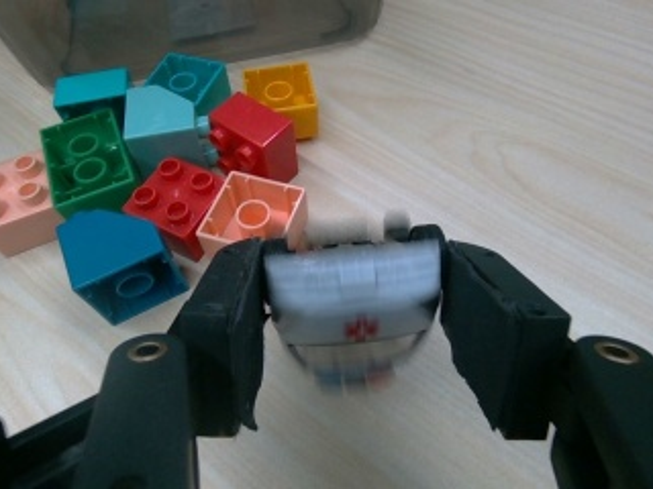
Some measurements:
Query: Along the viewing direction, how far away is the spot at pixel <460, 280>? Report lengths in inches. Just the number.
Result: 3.6
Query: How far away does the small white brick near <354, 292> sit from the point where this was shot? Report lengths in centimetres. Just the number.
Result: 9.0
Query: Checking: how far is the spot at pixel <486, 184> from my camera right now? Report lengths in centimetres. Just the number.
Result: 20.1
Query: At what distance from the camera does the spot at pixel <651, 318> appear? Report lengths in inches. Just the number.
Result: 6.6
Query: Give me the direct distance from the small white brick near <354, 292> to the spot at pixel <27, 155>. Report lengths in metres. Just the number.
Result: 0.167
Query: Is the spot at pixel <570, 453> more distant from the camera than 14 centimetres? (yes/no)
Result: No
